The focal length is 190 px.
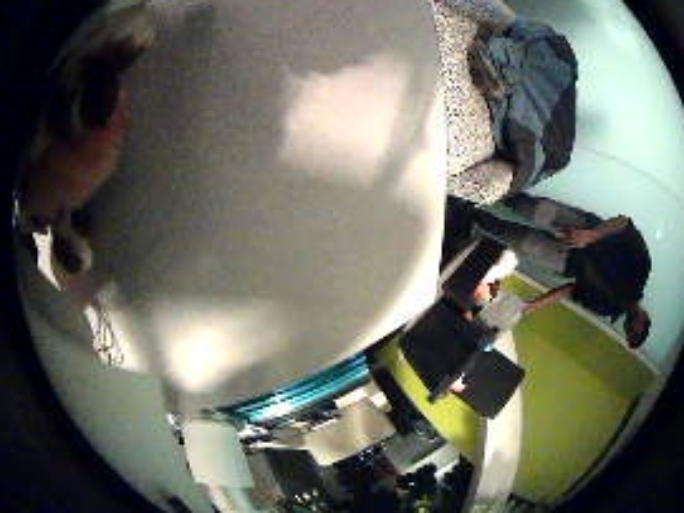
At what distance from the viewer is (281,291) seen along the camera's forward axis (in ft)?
0.334

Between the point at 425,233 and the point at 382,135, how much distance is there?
79 millimetres

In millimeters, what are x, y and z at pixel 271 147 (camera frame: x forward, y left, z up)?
(65, 29, 42)

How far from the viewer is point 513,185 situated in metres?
0.503

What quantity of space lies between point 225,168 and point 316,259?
0.201ft

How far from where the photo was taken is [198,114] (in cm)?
4.7

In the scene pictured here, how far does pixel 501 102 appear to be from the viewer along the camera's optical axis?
1.415 feet

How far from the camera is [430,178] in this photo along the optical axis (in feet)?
0.355

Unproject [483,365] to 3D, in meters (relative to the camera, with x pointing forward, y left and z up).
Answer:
(0.662, -0.618, -0.523)

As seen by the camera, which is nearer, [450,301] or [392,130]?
[392,130]

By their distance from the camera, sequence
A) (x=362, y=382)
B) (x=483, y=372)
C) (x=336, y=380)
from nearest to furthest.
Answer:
(x=336, y=380) < (x=362, y=382) < (x=483, y=372)

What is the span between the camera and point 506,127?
48.0 cm

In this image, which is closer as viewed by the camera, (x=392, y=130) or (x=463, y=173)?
(x=392, y=130)

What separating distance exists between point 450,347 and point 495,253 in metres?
0.455

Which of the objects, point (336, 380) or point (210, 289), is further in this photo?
point (336, 380)

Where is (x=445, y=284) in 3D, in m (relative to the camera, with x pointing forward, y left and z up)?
(0.785, -0.462, -0.138)

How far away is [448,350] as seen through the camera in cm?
65.4

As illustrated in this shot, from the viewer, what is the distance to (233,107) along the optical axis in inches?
2.01

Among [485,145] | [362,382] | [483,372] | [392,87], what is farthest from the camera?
[483,372]

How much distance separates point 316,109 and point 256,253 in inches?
2.74

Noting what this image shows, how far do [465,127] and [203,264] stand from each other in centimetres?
76.2

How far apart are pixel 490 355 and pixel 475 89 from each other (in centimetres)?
112.4

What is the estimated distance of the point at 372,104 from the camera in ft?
0.232
